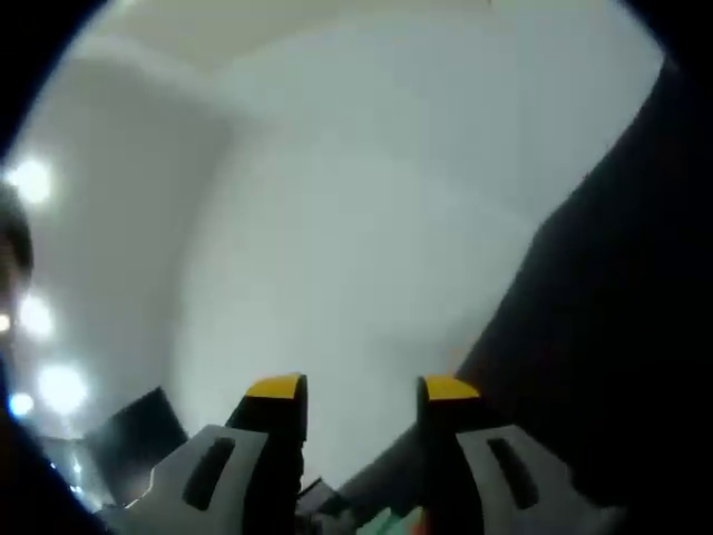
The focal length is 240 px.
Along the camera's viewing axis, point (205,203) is 113.3 cm out.
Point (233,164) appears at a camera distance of 103.9 cm.
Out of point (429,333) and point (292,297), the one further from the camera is point (292,297).
